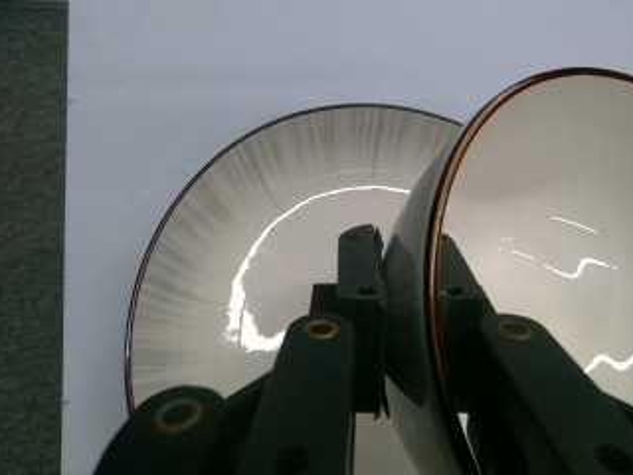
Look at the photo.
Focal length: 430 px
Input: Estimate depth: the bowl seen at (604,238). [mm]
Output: 117 millimeters
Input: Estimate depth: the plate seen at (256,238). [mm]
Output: 171 millimeters
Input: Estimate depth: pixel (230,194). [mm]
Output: 163 millimeters
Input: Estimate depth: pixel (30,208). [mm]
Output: 840 millimeters
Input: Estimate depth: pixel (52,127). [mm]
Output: 905 millimeters
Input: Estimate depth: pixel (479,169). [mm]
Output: 109 millimeters
